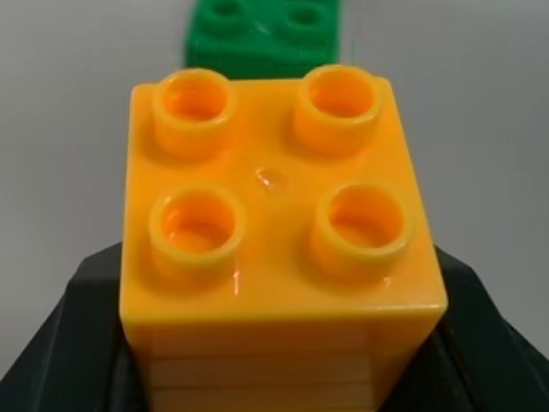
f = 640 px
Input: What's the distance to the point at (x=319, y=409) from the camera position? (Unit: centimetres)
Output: 8.2 cm from the camera.
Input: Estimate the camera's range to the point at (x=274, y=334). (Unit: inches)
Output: That's 2.6 in.
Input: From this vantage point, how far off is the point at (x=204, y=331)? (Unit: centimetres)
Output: 6.5 cm or so.
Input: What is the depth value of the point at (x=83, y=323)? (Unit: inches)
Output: Somewhere near 2.7 in.
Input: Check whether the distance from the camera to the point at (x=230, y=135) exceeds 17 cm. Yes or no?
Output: no
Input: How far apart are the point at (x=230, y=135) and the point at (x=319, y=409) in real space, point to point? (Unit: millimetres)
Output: Estimated: 37 mm.
